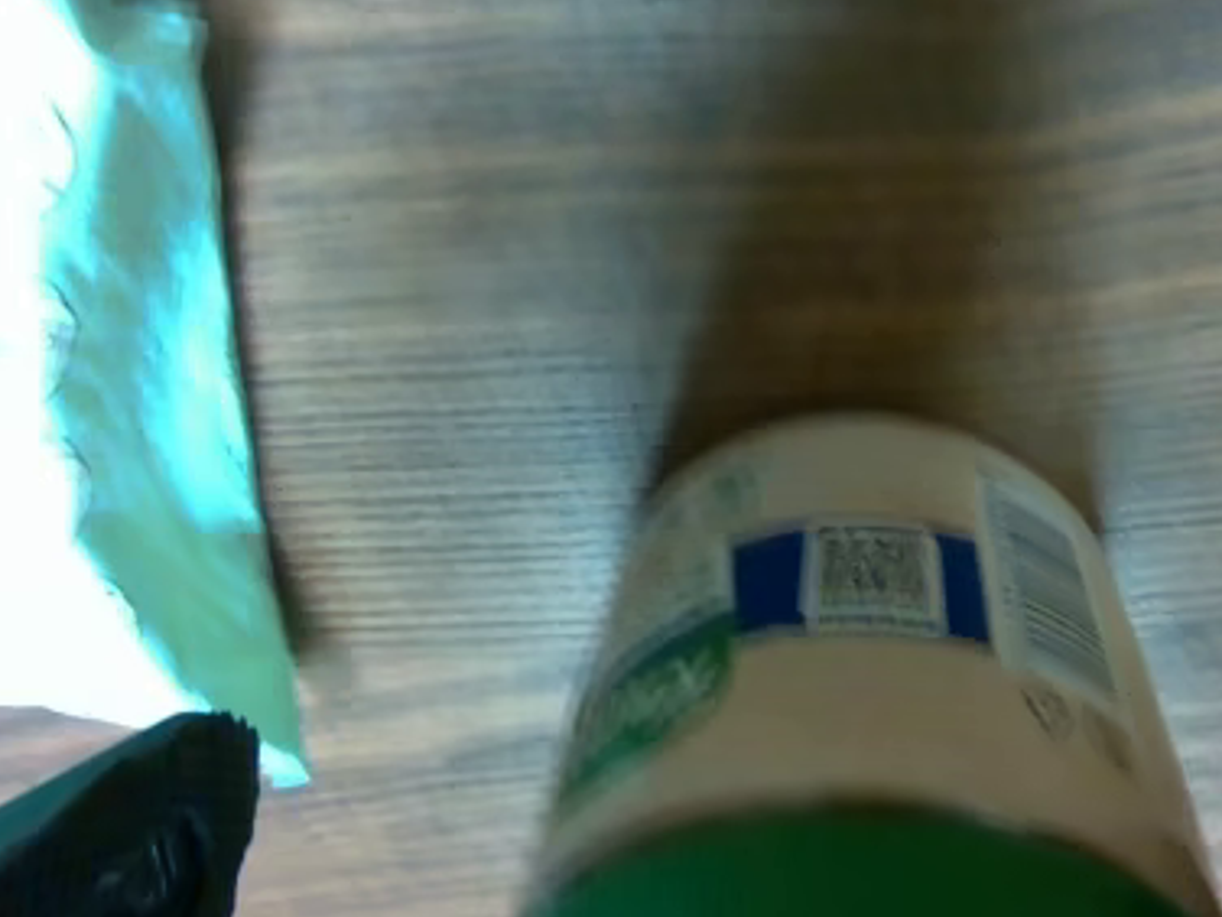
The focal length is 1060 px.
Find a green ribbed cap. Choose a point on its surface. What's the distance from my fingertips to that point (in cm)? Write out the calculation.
Where the fingertips would meet: at (755, 772), depth ~ 9.5 cm
Green ribbed cap: at (836, 892), depth ~ 7.3 cm
Ahead = object depth - fingertip depth = 7.3 - 9.5 = -2.2 cm
Right of the fingertips ~ 0.6 cm
Down from the fingertips ~ 0.0 cm
Total distance = sqrt(ahead**2 + right**2 + down**2) = sqrt((-2.2)**2 + 0.6**2 + 0.0**2) = 2.3 cm
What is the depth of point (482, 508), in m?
0.145
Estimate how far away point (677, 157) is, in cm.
11.9
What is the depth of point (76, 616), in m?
0.123
